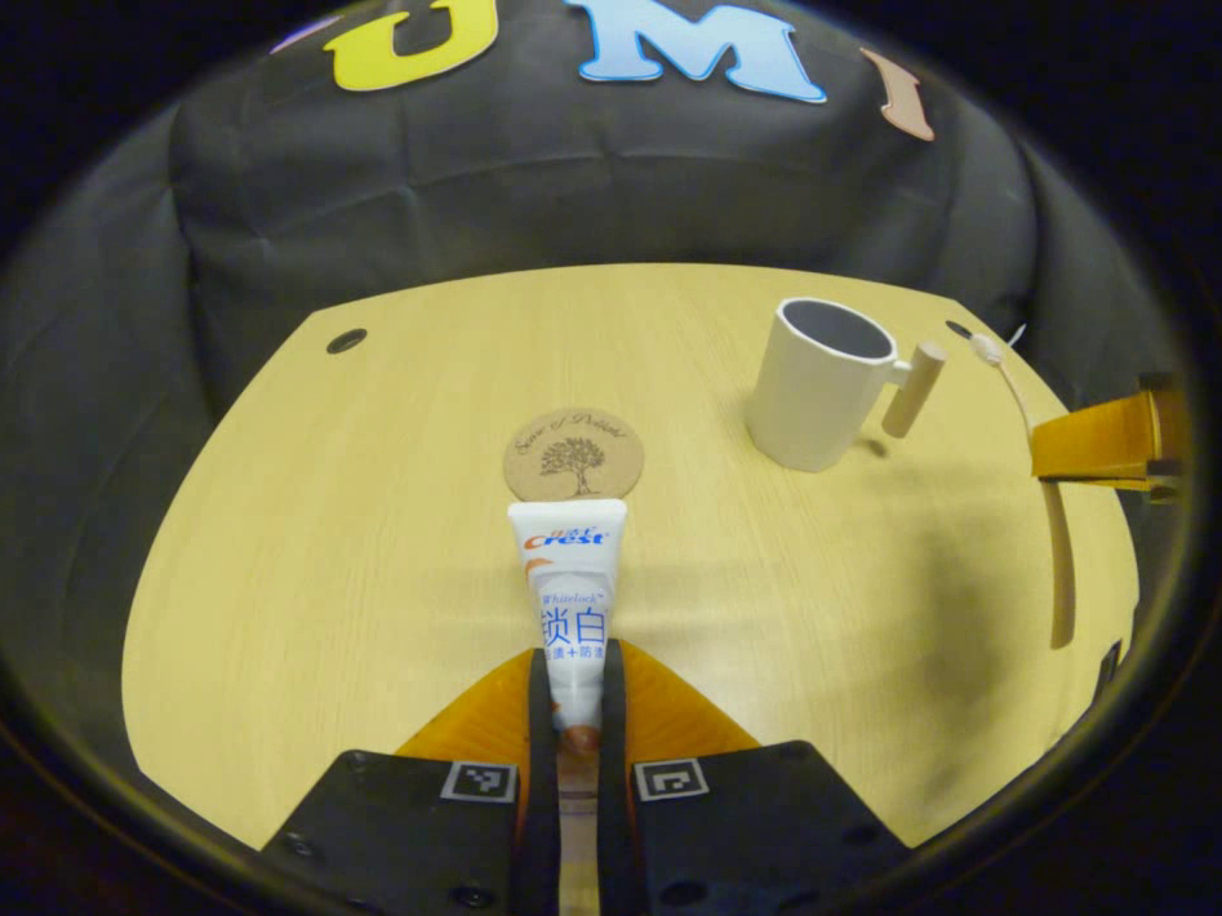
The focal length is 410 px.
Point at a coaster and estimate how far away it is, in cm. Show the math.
Pixel: (576, 449)
Edges: (505, 456), (642, 451)
Span in the image = sqrt((642 - 505)^2 + (456 - 451)^2) = 137 px
Physical span ≈ 9.1 cm
Distance = focal length * physical span / span in the image = 410 * 9.1 / 137 = 27.2 cm
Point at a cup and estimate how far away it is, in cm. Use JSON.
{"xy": [834, 363], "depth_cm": 18.2}
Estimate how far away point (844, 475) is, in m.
0.244
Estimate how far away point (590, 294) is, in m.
0.462
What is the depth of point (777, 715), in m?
0.148
